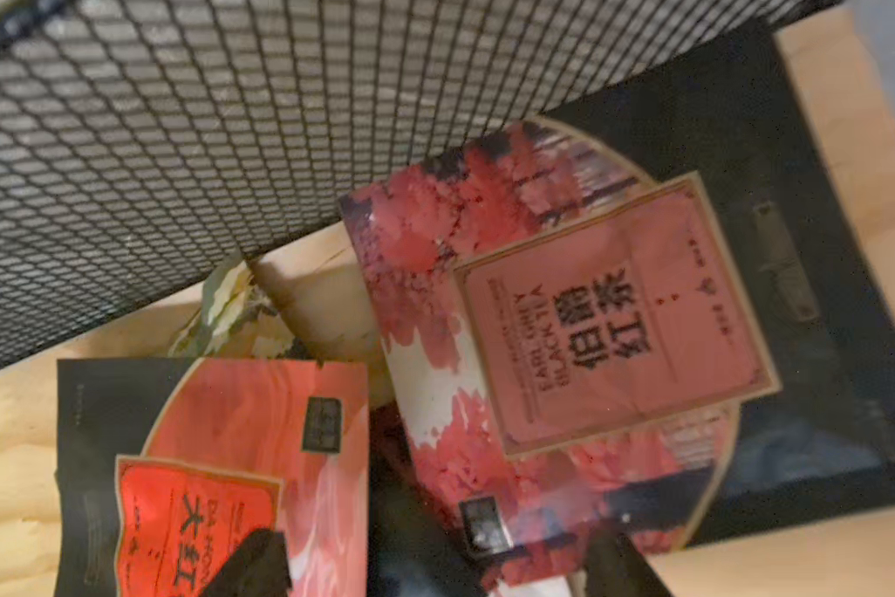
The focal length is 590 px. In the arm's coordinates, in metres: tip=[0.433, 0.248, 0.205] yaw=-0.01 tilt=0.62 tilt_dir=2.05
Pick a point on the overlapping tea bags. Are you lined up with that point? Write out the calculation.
Overlapping tea bags: pixel (612, 333)
Going straight down, the gripper lands at: (469, 501)
Error right in the image ~ 0.028 m
Error up in the image ~ 0.032 m
Image right, in the arm's axes = (cos(yaw), sin(yaw)) = (cos(-0.01), sin(-0.01)) = (1.000, -0.010)
Image up, in the arm's axes = (-sin(yaw), cos(yaw)) = (0.010, 1.000)
Move = error right * image right + error up * image up = 0.028 * (1.000, -0.010) + 0.032 * (0.010, 1.000) = (0.028, 0.032) m
New position = tip + move = (0.433, 0.248) + (0.028, 0.032) = (0.461, 0.280) m
Distance to move = sqrt(0.028**2 + 0.032**2) = 0.043 m
Lined up (within 0.02 m)? 0.043 >= 0.02, so no
